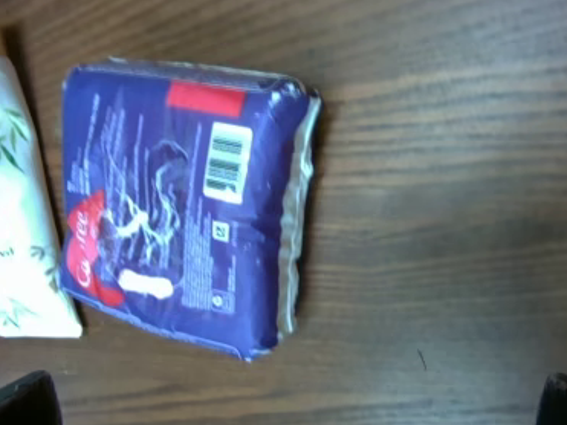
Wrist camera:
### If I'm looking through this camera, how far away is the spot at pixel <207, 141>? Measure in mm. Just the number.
220

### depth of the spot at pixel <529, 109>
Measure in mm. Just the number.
219

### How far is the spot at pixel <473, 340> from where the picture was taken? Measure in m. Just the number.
0.243

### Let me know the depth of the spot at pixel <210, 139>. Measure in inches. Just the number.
8.7

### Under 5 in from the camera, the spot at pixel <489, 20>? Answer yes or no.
no

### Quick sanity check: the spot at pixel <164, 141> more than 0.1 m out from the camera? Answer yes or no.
yes

